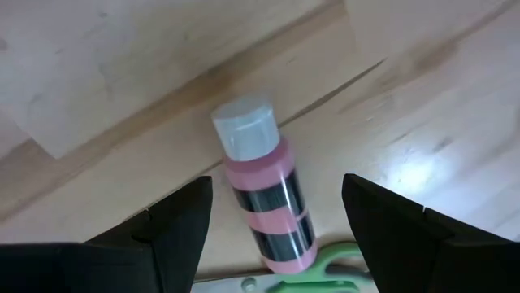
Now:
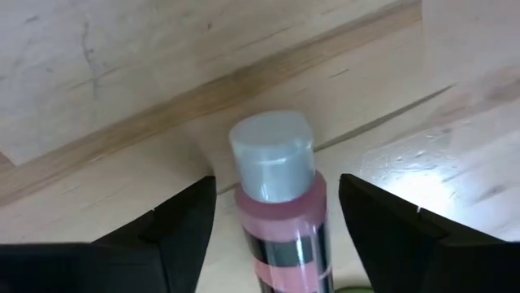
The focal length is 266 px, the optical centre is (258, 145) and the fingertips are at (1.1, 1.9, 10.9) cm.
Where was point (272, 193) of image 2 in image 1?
[248, 151]
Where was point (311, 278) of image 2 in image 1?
[290, 219]
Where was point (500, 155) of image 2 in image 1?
[439, 113]
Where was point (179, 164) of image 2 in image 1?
[177, 150]
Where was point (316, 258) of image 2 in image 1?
[290, 201]
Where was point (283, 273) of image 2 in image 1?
[267, 216]
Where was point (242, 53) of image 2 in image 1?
[213, 54]
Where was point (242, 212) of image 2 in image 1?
[229, 171]
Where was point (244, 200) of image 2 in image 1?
[229, 163]
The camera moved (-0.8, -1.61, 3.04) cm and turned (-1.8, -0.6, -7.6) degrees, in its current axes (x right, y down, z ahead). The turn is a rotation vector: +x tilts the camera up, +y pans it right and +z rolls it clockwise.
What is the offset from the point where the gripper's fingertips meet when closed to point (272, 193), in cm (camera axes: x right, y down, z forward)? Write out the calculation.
In image 1: (248, 151)
Lens distortion: small
Without the rotation = (248, 151) rotated by (1.8, 0.6, 7.6) degrees = (251, 141)
Shift in y = 141 - 193 = -52 px
Pixels from centre = 141 - 145 = -4 px
Depth = (focal length · move down - pixels from centre · move ahead) / shift = (266 · (-1.61) - (-4) · 3.04) / (-52) = (-428.26 - (-12.16)) / (-52) = -416.1 / (-52) = 8.0 cm
Right of the camera = (x - centre x) · depth / focal length = (272 - 258) · 8.0 / 266 = 0.4 cm
Down from the camera = (y - centre y) · depth / focal length = (193 - 145) · 8.0 / 266 = 1.4 cm
Offset = (right, down, depth) - fingertips = (0.4, 1.4, 8.0) - (1.1, 1.9, 10.9) = (-0.7, -0.5, -2.9) cm
Would closing now pinch that exact spot? maybe
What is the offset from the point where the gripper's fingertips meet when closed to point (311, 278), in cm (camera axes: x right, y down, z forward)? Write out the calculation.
In image 1: (290, 219)
Lens distortion: small
Without the rotation = (290, 219) rotated by (1.8, 0.6, 7.6) degrees = (283, 214)
Shift in y = 214 - 278 = -64 px
Pixels from centre = 214 - 145 = 69 px
Depth = (focal length · move down - pixels from centre · move ahead) / shift = (266 · (-1.61) - 69 · 3.04) / (-64) = (-428.26 - 209.76) / (-64) = -638.02 / (-64) = 10.0 cm
Right of the camera = (x - centre x) · depth / focal length = (311 - 258) · 10.0 / 266 = 2.0 cm
Down from the camera = (y - centre y) · depth / focal length = (278 - 145) · 10.0 / 266 = 5.0 cm
Offset = (right, down, depth) - fingertips = (2.0, 5.0, 10.0) - (1.1, 1.9, 10.9) = (0.9, 3.1, -0.9) cm
Would closing now pinch that exact spot? no
